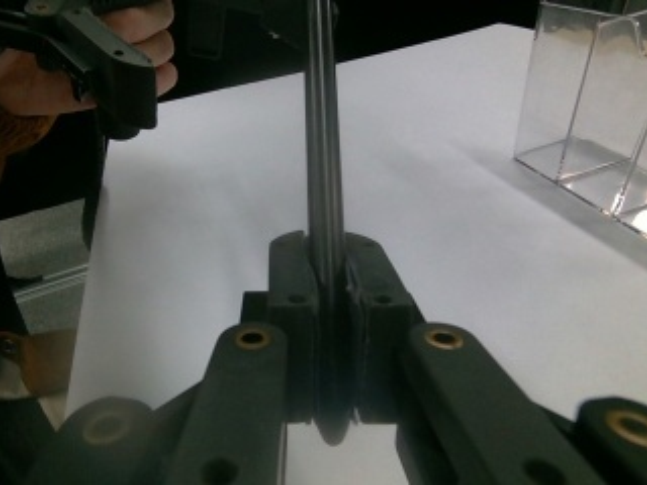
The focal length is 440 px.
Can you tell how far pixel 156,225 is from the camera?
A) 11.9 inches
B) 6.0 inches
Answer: A
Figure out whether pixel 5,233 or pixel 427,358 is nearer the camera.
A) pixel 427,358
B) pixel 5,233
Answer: A
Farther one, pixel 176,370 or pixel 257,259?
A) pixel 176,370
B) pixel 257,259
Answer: B
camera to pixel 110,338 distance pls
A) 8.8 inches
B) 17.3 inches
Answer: A
